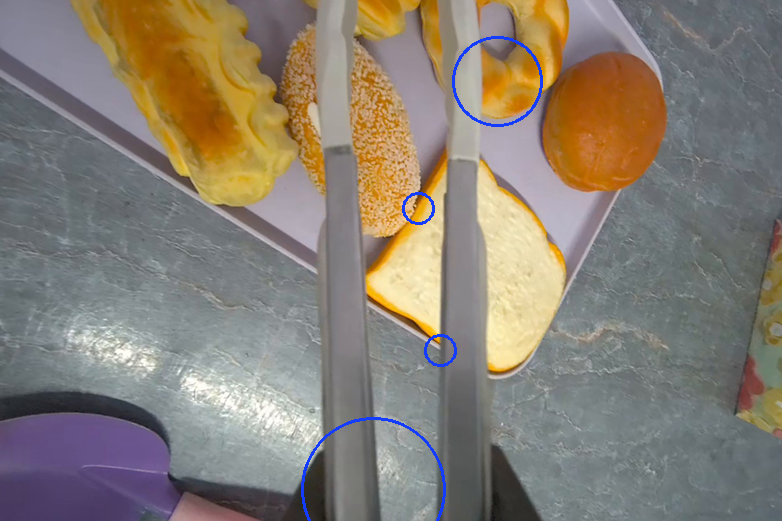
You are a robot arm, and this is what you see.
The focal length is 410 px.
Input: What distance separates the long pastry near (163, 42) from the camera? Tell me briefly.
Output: The depth of the long pastry near (163, 42) is 17.2 cm.
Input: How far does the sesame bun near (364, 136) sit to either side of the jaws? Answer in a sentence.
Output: In the left-right direction, the sesame bun near (364, 136) is displaced from the claw by 1.5 cm left.
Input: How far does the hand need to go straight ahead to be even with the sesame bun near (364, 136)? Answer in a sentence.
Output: In the pointing direction, the distance still to close between the jaws and the sesame bun near (364, 136) is 14.1 cm.
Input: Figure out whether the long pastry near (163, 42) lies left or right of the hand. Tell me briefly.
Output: The long pastry near (163, 42) lies to the gripper's left.
